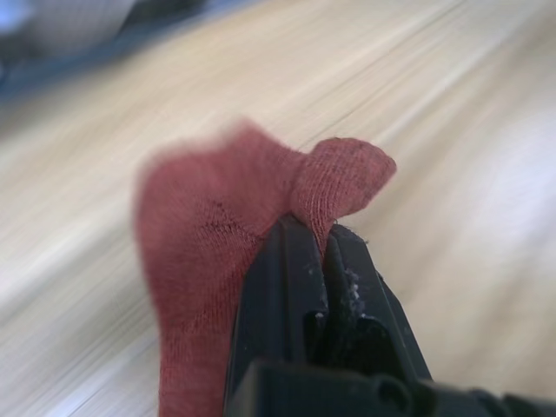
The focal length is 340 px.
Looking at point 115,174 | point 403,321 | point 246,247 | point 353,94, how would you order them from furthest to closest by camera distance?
point 353,94
point 115,174
point 246,247
point 403,321

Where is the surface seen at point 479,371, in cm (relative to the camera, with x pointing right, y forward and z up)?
(7.4, 12.2, -5.9)

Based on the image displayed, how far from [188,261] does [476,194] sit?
14.0 centimetres

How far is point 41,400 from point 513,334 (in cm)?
16.6

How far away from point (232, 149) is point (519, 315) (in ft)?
0.430

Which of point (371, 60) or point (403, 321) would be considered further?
point (371, 60)

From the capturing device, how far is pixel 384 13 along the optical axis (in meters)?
0.238

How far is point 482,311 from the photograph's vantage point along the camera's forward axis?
13.4 cm

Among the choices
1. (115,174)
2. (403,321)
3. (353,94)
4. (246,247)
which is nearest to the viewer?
(403,321)

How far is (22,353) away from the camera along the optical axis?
0.105m

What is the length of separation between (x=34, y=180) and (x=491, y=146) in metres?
0.222

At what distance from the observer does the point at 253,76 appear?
19.1cm

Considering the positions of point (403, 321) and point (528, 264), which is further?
point (528, 264)

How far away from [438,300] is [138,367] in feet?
0.366

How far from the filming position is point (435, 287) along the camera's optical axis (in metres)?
0.136

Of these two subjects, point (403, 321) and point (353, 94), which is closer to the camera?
point (403, 321)

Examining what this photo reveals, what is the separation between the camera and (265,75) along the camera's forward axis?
19.3cm

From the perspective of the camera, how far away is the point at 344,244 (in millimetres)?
76

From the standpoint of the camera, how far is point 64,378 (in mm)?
103

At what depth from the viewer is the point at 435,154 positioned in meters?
0.175

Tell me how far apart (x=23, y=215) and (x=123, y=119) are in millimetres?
58

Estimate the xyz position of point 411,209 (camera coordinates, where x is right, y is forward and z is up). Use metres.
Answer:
(0.062, 0.154, 0.000)

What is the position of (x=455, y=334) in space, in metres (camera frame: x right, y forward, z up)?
(0.069, 0.128, -0.047)
